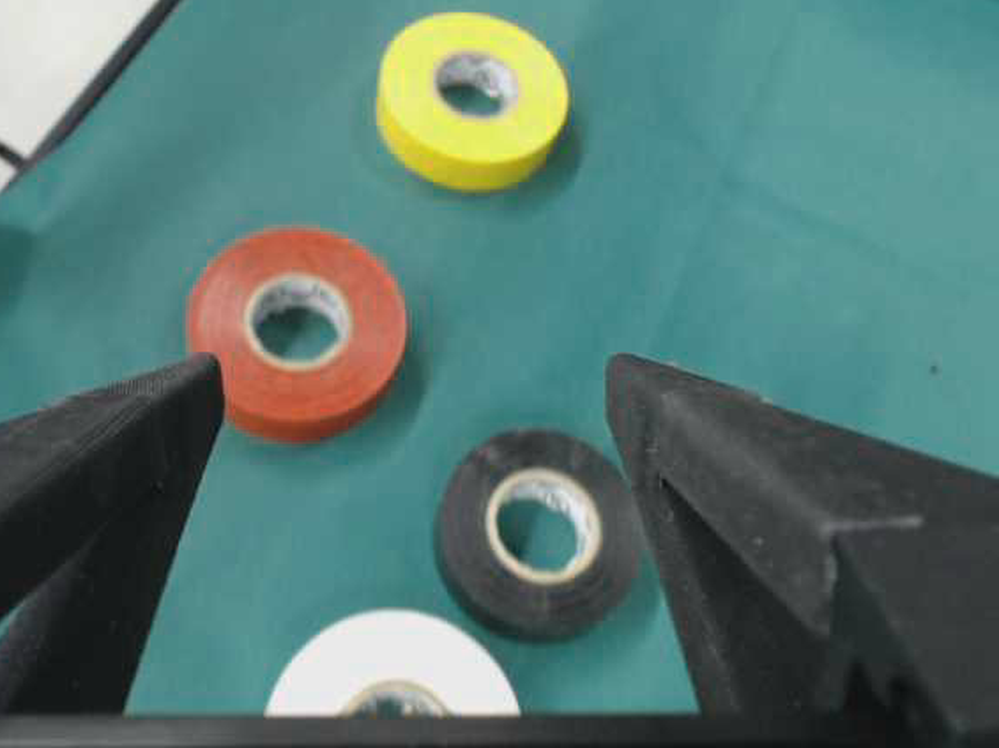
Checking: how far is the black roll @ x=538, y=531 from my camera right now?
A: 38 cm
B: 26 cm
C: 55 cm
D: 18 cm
A: 38 cm
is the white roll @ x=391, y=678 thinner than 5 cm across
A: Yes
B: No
A: Yes
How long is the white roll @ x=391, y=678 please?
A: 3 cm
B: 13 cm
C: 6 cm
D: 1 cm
C: 6 cm
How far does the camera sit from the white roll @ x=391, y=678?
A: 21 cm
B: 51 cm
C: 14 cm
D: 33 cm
D: 33 cm
